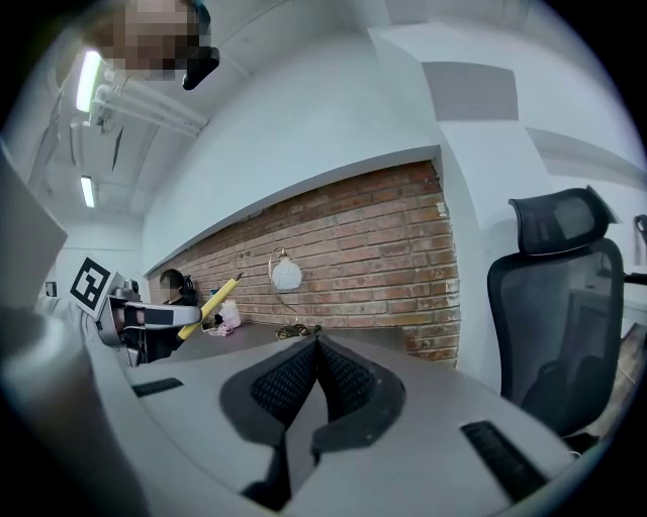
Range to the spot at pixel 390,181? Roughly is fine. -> 58 centimetres
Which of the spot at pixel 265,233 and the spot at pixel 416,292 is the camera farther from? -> the spot at pixel 265,233
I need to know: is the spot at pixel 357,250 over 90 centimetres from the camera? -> no
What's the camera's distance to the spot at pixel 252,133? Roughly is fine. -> 74 centimetres
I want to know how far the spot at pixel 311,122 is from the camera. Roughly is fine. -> 58 centimetres
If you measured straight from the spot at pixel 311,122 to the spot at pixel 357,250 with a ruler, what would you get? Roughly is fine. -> 65 centimetres
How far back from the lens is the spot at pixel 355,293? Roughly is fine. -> 65 centimetres
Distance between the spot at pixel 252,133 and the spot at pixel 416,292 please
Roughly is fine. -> 123 centimetres
